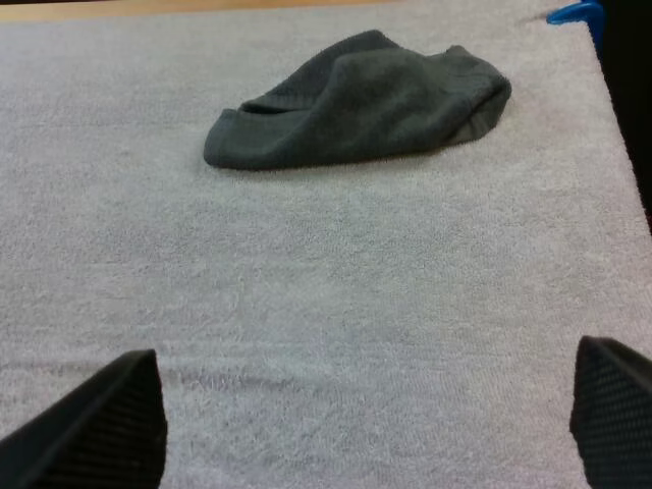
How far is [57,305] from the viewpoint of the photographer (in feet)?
1.394

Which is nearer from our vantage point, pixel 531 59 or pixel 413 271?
pixel 413 271

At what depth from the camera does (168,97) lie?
1.871 feet

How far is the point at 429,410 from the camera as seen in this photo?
35.3cm

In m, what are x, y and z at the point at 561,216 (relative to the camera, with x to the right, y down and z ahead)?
(0.158, -0.026, 0.432)

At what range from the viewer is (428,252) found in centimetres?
42.4

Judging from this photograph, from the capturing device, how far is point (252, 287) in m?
0.419

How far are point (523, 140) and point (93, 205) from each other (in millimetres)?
339

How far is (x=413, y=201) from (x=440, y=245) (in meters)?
0.046

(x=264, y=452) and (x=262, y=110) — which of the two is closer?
(x=264, y=452)

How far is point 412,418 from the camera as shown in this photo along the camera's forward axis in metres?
0.351

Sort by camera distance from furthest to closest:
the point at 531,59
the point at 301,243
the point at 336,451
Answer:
the point at 531,59 → the point at 301,243 → the point at 336,451

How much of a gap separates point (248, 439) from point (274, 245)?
0.143 metres

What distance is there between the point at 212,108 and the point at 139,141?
70 mm

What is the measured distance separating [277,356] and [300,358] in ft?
0.047

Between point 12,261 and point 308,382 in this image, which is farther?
point 12,261

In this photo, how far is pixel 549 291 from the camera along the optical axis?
39.4cm

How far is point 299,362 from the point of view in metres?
0.380

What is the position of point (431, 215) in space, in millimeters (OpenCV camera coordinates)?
(70, -28, 445)

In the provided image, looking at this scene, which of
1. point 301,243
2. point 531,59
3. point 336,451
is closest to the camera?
point 336,451

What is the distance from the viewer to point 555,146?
0.479 m

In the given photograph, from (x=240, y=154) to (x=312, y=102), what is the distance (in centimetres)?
7.7

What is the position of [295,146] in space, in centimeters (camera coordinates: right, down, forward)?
(-2.9, -8.4, 48.1)
